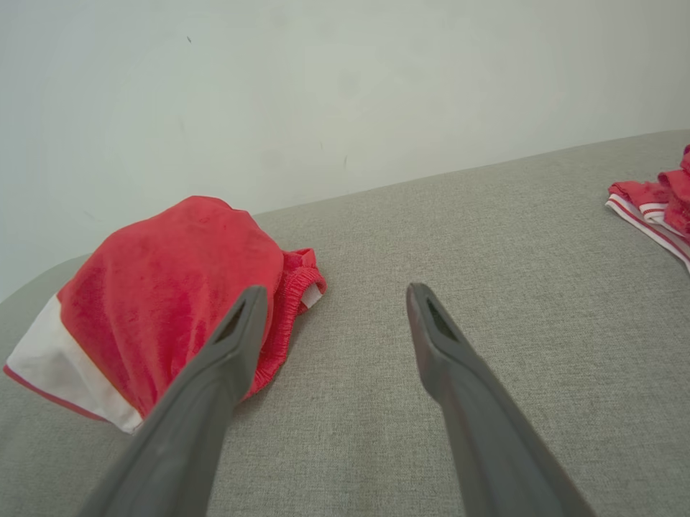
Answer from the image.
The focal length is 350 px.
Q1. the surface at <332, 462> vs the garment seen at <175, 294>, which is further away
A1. the garment seen at <175, 294>

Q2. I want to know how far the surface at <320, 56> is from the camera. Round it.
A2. approx. 54 cm

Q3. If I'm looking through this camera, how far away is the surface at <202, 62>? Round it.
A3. approx. 57 cm

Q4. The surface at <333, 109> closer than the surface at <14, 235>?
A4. yes

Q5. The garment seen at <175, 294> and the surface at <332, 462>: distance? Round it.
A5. approx. 13 cm

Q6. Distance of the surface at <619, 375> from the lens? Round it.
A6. approx. 17 cm

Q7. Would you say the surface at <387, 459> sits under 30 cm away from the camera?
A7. yes

